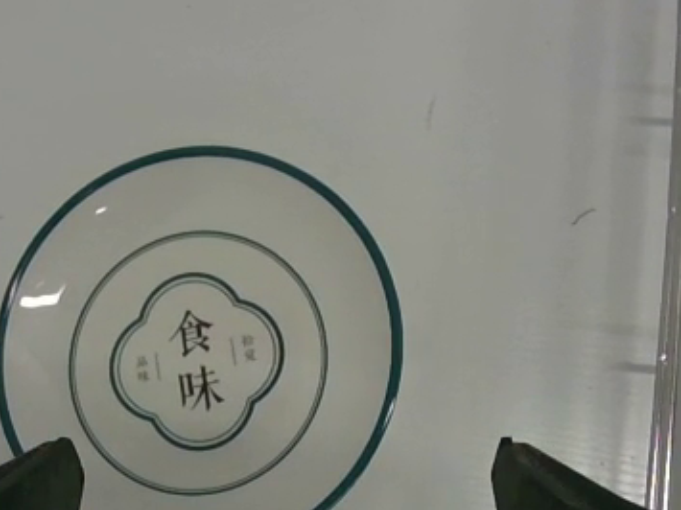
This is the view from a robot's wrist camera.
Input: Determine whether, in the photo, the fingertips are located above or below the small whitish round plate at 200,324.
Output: below
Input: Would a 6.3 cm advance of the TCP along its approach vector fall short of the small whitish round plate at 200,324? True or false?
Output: true
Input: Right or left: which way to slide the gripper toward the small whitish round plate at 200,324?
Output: left
